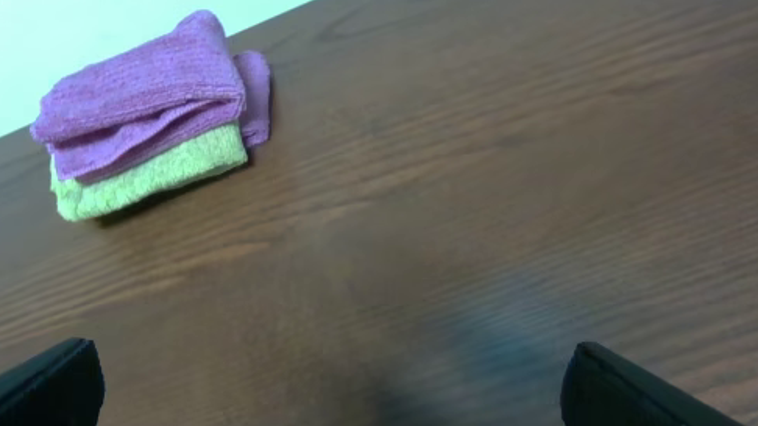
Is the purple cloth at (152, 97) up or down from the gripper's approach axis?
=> down
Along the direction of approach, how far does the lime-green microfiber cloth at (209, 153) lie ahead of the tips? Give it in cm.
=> 27.7
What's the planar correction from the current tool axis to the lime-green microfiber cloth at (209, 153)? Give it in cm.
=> 8.7 left, 7.1 down
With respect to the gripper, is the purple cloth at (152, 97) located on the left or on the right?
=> left
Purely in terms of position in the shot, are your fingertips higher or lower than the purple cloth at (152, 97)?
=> Lower.
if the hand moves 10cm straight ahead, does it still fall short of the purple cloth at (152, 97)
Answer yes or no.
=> Yes.
